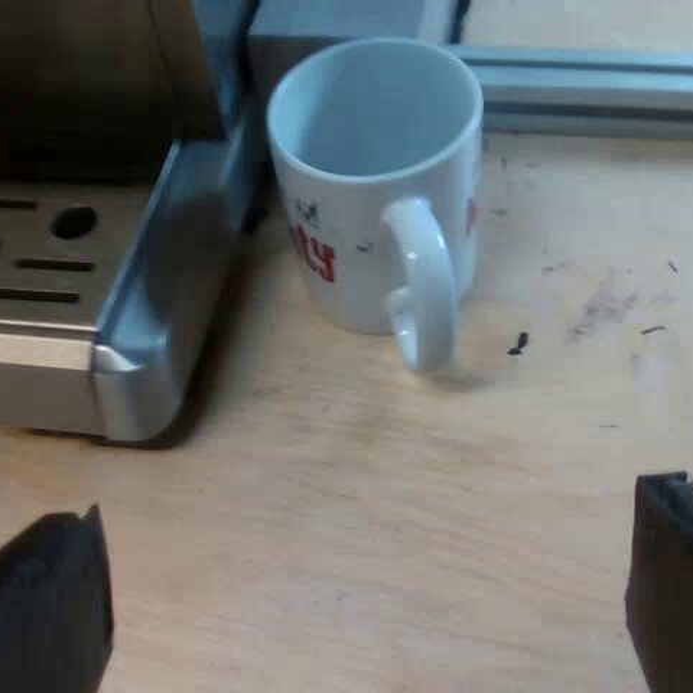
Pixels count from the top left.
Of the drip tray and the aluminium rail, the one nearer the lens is the drip tray.
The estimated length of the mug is 12 cm.
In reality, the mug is 8 cm wide.
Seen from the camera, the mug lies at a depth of 32 cm.
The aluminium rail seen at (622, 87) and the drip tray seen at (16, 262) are 29 cm apart.
